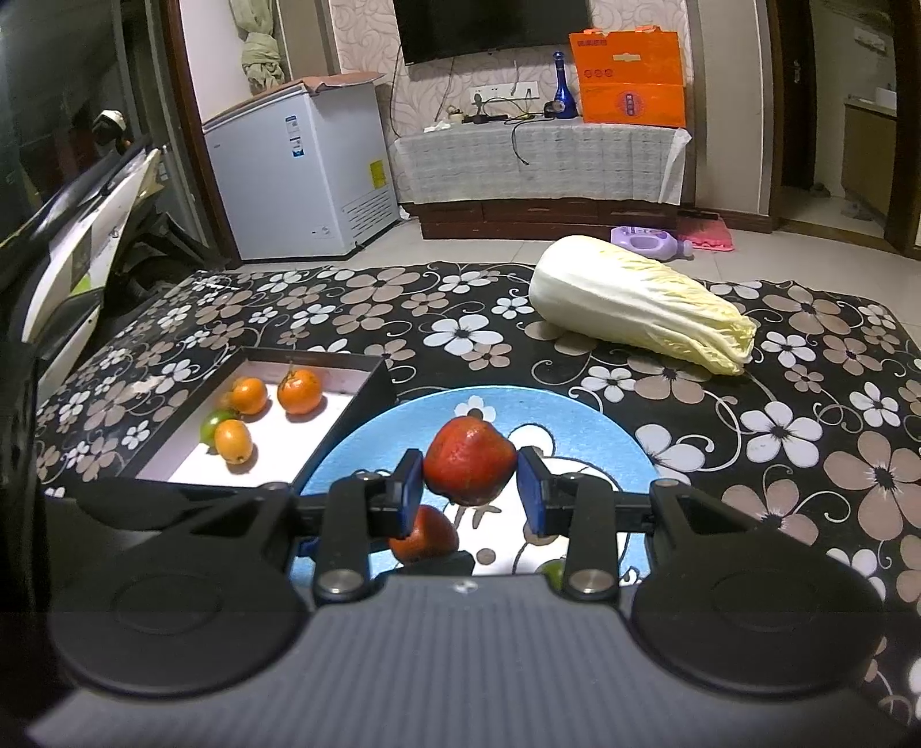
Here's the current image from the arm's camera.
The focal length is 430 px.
If this picture were rotated 180 degrees, would the red fruit at (468, 463) end up to the right or left of the white chest freezer at (302, 170)?
Answer:
left
If the photo were rotated 90 degrees clockwise, would the white chest freezer at (302, 170) appear above or below the red fruit at (468, 463)?
Answer:
above
Would a computed width ratio of the white chest freezer at (302, 170) over the red fruit at (468, 463) above one be a mistake?
Answer:
no
Would someone be mistaken to describe the white chest freezer at (302, 170) as bigger than the red fruit at (468, 463)?
Answer:
no
Which would a lidar pulse from the camera bounce back from sooner: the red fruit at (468, 463) or the white chest freezer at (302, 170)?
Answer:
the red fruit
Suppose you tipped the photo onto its side so its top edge faced right. Which of the white chest freezer at (302, 170) or the red fruit at (468, 463) would sit nearer the left edge?
Answer:
the red fruit
